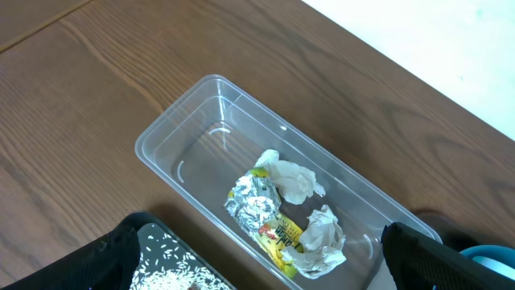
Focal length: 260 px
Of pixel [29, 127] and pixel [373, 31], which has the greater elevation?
It's pixel [373, 31].
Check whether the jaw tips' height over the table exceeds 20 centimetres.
yes
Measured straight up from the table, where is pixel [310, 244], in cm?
It's 2.5 centimetres up.
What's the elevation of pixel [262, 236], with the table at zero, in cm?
It's 2.1 centimetres up.
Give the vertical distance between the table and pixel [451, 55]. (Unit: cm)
Its height is 6.5 centimetres.
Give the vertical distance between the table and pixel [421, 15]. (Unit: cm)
It's 9.3 centimetres up.
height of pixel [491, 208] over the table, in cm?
It's 0.0 centimetres up.
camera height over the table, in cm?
It's 35.9 centimetres up.
